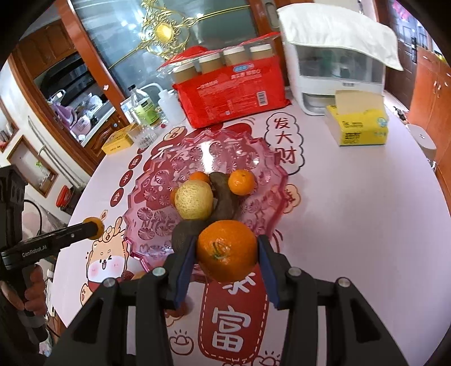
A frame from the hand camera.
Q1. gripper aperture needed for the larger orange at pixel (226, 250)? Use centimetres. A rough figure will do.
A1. 4 cm

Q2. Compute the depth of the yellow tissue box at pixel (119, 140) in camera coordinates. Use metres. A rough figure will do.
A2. 0.56 m

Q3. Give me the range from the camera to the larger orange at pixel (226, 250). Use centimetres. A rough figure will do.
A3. 10 cm

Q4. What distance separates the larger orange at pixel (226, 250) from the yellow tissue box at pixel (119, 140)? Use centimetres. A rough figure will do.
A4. 67 cm

